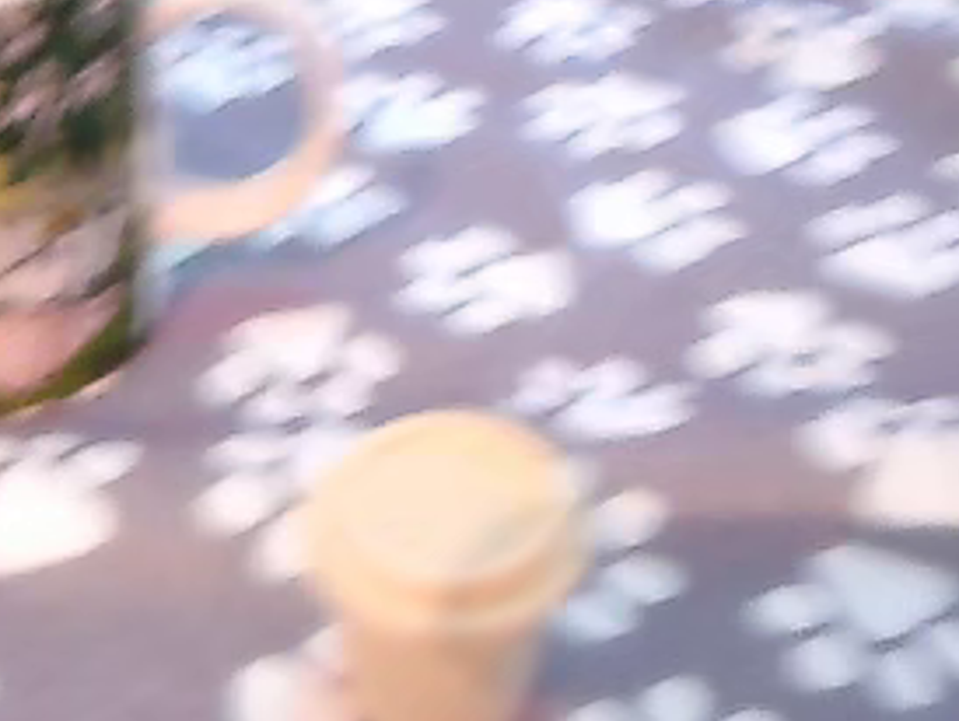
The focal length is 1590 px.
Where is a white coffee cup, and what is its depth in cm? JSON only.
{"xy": [449, 516], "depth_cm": 20.0}
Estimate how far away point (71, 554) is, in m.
0.244
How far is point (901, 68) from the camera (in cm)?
36.0
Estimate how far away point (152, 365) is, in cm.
28.4
